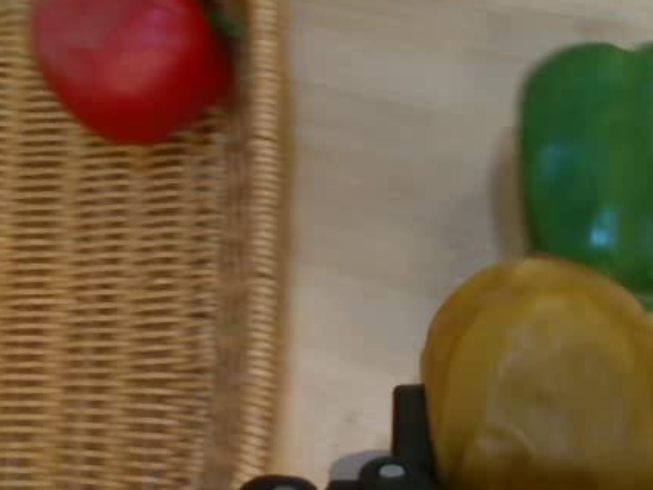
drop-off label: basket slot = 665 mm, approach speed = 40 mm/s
### What depth would a depth sensor at the camera report for point column 173, row 407? Tell me briefly.
Close to 35.1 centimetres.

### The yellow pepper @ column 555, row 421 is how far from the spot @ column 127, row 36? Tell me briefly.
It's about 22.8 centimetres.

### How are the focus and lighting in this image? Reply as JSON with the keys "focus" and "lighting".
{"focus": "blurry", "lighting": "adequate, with a bright highlight on the green pepper"}

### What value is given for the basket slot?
The basket slot value is 665 mm.

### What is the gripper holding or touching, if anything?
The gripper seems to be holding a yellowish-brown, rounded object that looks like a pepper.

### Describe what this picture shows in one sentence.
A robot's gripper is at a yellowish, pepper-like object above a light wooden surface, with a green bell pepper on the right and a red tomato-like item in a woven basket on the left.

